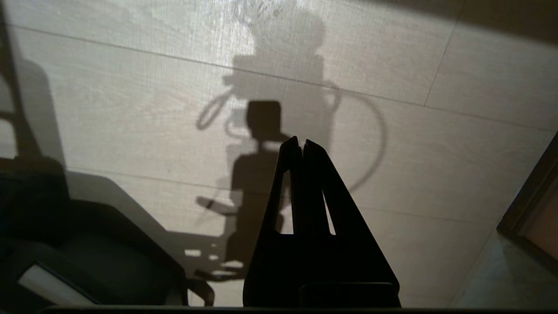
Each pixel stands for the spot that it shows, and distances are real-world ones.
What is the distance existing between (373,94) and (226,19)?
0.720 feet

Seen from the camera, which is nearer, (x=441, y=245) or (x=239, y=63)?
(x=239, y=63)

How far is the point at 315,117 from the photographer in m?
0.405

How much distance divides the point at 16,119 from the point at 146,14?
24.0 centimetres

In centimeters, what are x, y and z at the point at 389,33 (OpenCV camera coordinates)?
(14.2, -16.4, 36.1)

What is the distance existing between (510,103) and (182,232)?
22.12 inches

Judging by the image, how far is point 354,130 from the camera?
41.7 cm

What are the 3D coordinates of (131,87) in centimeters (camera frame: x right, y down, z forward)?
(-19.8, -9.8, 37.4)

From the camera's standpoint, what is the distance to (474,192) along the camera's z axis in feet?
1.592

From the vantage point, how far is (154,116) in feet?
1.289

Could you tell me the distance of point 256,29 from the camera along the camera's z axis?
351 millimetres

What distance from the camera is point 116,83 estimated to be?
14.61 inches

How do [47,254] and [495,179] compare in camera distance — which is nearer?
[47,254]

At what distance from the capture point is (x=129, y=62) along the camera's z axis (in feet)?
1.183

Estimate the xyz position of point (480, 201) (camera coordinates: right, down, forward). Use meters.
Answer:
(0.357, 0.073, 0.496)

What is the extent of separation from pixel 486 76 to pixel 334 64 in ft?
0.722

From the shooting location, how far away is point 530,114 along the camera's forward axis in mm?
424

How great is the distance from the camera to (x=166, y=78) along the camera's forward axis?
1.220 ft

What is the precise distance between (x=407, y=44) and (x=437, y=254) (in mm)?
411

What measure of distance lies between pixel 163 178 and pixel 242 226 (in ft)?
0.523

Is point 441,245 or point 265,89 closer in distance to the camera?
point 265,89
